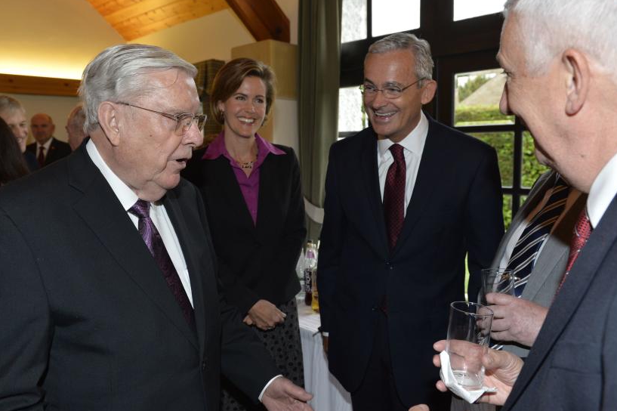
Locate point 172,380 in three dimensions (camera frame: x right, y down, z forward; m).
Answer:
(-0.33, 0.42, 1.20)

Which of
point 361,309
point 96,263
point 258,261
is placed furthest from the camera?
point 258,261

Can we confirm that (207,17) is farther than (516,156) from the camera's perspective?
Yes

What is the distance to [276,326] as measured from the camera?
2.38 meters

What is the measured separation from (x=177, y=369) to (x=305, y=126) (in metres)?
3.43

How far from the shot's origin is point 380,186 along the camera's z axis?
2.05 meters

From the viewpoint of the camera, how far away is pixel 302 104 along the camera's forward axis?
4.46 metres

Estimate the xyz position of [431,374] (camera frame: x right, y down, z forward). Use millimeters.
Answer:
(470, 645, 1928)

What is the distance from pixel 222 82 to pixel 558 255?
5.88 feet

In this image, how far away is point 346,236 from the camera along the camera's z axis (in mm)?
2199

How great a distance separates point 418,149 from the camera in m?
2.02

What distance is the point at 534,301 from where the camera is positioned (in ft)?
4.40

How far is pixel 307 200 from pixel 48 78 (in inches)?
204

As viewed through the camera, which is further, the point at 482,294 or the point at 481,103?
the point at 481,103

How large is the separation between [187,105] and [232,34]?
4.94m

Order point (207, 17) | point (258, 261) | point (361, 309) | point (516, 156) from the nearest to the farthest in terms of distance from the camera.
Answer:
point (361, 309) → point (258, 261) → point (516, 156) → point (207, 17)

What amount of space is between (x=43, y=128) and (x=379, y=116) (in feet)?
17.2

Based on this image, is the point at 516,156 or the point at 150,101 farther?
the point at 516,156

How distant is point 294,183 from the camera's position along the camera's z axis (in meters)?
2.58

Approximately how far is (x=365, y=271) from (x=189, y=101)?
1023 mm

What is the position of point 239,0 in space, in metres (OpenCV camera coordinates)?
(-0.64, -1.92, 4.63)

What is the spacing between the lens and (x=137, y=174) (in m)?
1.27

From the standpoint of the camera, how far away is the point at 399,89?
1.98m
